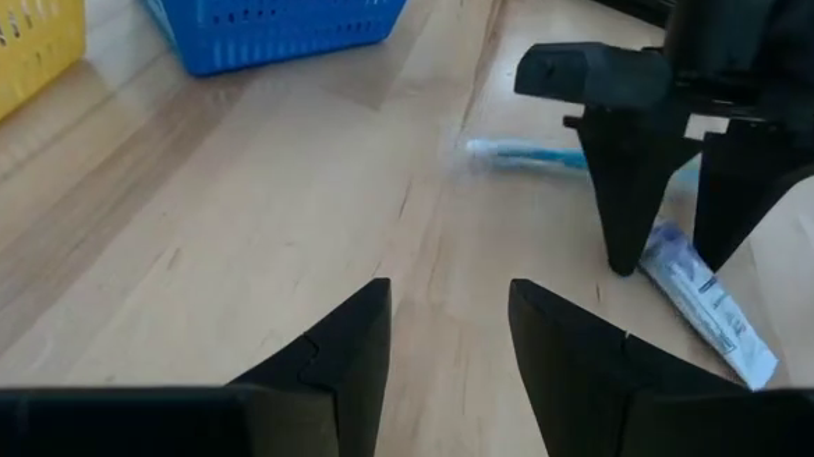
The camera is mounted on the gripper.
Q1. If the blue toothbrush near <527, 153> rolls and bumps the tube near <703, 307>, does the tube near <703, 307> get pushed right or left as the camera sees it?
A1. Right

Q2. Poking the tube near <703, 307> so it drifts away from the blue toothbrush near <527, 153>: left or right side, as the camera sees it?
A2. Left

